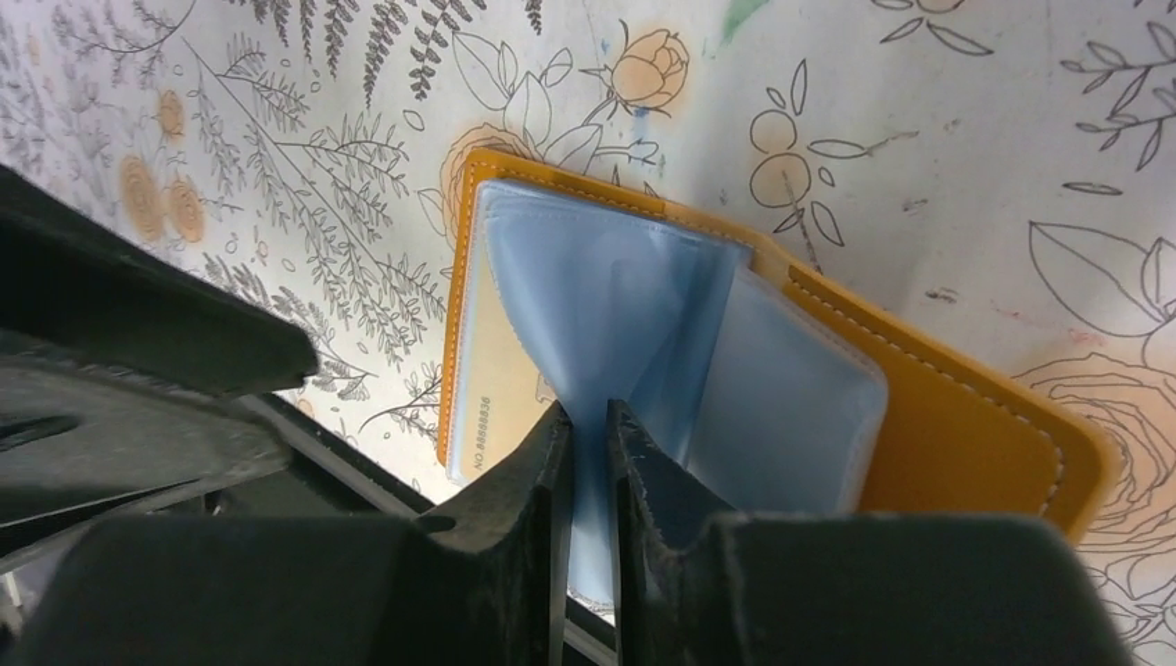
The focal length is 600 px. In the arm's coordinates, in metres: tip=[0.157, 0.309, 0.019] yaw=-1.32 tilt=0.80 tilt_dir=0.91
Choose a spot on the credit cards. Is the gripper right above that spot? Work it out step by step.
Credit cards: pixel (610, 319)
Where the gripper would land: (619, 395)
Gap right in the picture ≈ 0.006 m
Gap up in the picture ≈ 0.025 m
Picture right, in the arm's axes = (cos(yaw), sin(yaw)) = (cos(-1.32), sin(-1.32)) = (0.248, -0.969)
Picture up, in the arm's axes = (-sin(yaw), cos(yaw)) = (0.969, 0.248)
Move = gap right × picture right + gap up × picture up = 0.006 × (0.248, -0.969) + 0.025 × (0.969, 0.248) = (0.026, 0.000) m
Target = tip + move = (0.157, 0.309) + (0.026, 0.000) = (0.183, 0.309) m
Length of the move = √(0.026² + 0.000²) = 0.026 m
Lined up (within 0.02 m)? 0.026 ≥ 0.02, so no
